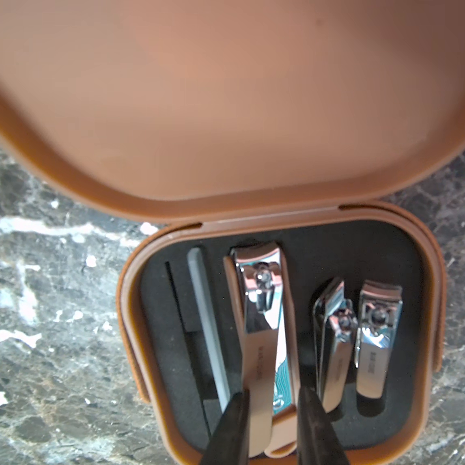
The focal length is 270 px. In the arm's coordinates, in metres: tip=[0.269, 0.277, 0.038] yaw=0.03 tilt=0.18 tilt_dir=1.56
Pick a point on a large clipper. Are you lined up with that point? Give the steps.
Large clipper: at (264, 329)
Going straight down, the gripper lands at: (274, 398)
Error right in the picture ≈ -0.003 m
Error up in the picture ≈ 0.026 m
Picture right, in the arm's axes = (cos(yaw), sin(yaw)) = (cos(0.03), sin(0.03)) = (1.000, 0.030)
Picture up, in the arm's axes = (-sin(yaw), cos(yaw)) = (-0.030, 1.000)
Move = error right * picture right + error up * picture up = -0.003 * (1.000, 0.030) + 0.026 * (-0.030, 1.000) = (-0.004, 0.026) m
New position = tip + move = (0.269, 0.277) + (-0.004, 0.026) = (0.265, 0.303) m
Length of the move = sqrt((-0.004)^2 + 0.026^2) = 0.026 m
Lined up (within 0.02 m)? 0.026 >= 0.02, so no
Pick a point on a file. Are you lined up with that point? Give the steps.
File: at (207, 329)
Going straight down, the gripper lands at: (274, 398)
Error right in the picture ≈ -0.023 m
Error up in the picture ≈ 0.024 m
Picture right, in the arm's axes = (cos(yaw), sin(yaw)) = (cos(0.03), sin(0.03)) = (1.000, 0.030)
Picture up, in the arm's axes = (-sin(yaw), cos(yaw)) = (-0.030, 1.000)
Move = error right * picture right + error up * picture up = -0.023 * (1.000, 0.030) + 0.024 * (-0.030, 1.000) = (-0.024, 0.023) m
New position = tip + move = (0.269, 0.277) + (-0.024, 0.023) = (0.245, 0.300) m
Length of the move = sqrt((-0.024)^2 + 0.023^2) = 0.033 m
Lined up (within 0.02 m)? 0.033 >= 0.02, so no
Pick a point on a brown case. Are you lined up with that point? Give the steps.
Brown case: at (433, 329)
Going straight down, the gripper lands at: (274, 398)
Error right in the picture ≈ 0.056 m
Error up in the picture ≈ 0.023 m
Picture right, in the arm's axes = (cos(yaw), sin(yaw)) = (cos(0.03), sin(0.03)) = (1.000, 0.030)
Picture up, in the arm's axes = (-sin(yaw), cos(yaw)) = (-0.030, 1.000)
Move = error right * picture right + error up * picture up = 0.056 * (1.000, 0.030) + 0.023 * (-0.030, 1.000) = (0.055, 0.025) m
New position = tip + move = (0.269, 0.277) + (0.055, 0.025) = (0.324, 0.302) m
Length of the move = sqrt(0.055^2 + 0.025^2) = 0.060 m
Lined up (within 0.02 m)? 0.060 >= 0.02, so no
